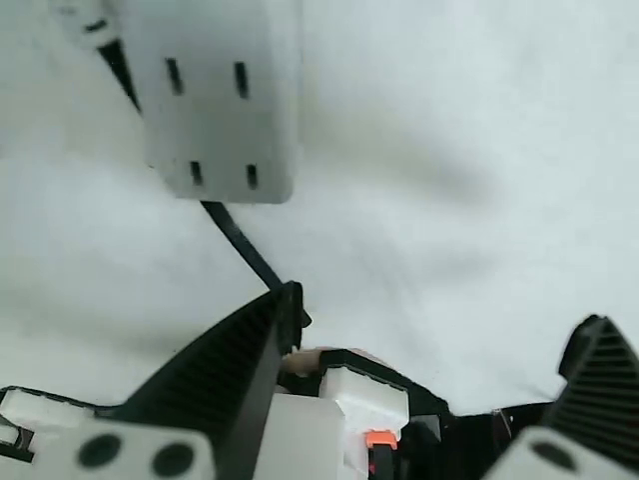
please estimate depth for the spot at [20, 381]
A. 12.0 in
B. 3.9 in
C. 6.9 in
A
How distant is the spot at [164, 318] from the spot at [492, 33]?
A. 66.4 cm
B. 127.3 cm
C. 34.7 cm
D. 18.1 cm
D
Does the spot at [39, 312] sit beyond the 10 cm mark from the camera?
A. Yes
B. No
A
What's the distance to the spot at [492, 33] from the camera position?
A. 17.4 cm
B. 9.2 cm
B
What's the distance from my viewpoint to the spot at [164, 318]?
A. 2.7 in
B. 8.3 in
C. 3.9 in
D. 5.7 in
B
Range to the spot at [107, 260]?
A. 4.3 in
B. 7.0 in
B
